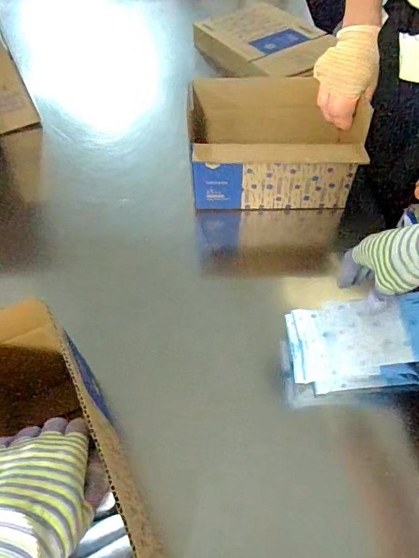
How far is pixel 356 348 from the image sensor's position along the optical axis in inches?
17.78

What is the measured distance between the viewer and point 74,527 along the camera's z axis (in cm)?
26.7

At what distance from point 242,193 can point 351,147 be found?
0.558ft

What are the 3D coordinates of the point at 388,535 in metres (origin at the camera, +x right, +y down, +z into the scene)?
(0.262, 0.374, 0.604)

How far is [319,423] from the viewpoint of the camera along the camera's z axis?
690 millimetres

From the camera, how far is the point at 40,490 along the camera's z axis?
0.854 ft

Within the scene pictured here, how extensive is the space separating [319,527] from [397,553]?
113 millimetres

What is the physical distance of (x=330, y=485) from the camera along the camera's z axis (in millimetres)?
663

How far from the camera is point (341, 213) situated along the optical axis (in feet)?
2.235

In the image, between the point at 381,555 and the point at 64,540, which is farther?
the point at 381,555

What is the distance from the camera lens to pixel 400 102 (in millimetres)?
581

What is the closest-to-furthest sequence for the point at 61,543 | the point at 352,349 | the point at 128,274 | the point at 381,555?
the point at 61,543 < the point at 352,349 < the point at 381,555 < the point at 128,274

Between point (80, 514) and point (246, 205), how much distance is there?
0.501 meters

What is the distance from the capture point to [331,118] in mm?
606

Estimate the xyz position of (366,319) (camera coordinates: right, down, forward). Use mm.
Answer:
(177, 46, 466)

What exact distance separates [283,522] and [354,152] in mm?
582

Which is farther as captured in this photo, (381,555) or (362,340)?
(381,555)

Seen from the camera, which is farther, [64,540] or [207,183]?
[207,183]

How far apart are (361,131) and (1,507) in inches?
22.40

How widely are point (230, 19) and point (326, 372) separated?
36.71 inches

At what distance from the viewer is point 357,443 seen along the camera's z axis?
66.0 centimetres

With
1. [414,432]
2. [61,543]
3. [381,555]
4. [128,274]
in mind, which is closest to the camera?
[61,543]

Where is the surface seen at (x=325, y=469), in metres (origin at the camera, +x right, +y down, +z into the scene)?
(0.188, 0.309, 0.671)
